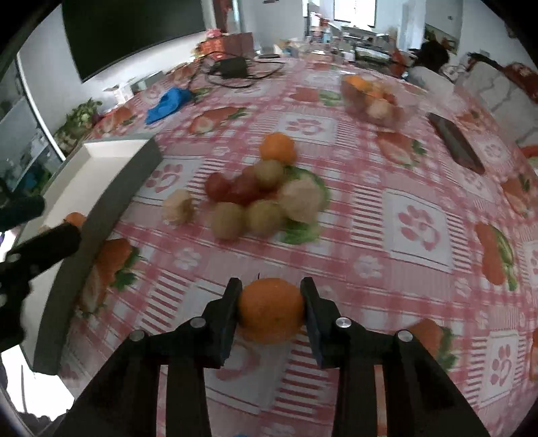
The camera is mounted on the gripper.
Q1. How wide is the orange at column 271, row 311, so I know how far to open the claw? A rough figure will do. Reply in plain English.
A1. To grasp the orange at column 271, row 311, the gripper must open about 3 cm.

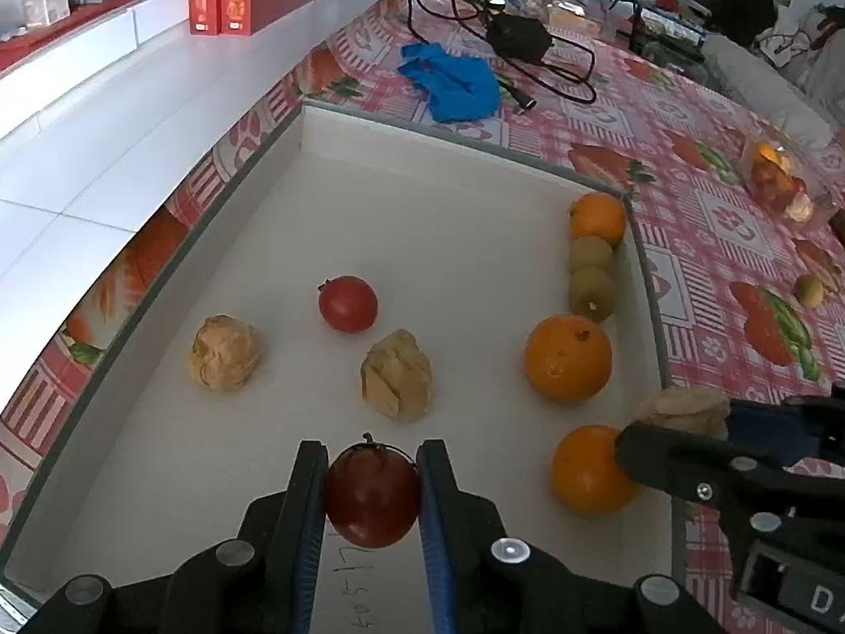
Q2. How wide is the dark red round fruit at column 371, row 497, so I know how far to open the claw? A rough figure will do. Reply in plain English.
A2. To grasp the dark red round fruit at column 371, row 497, the gripper must open about 2 cm.

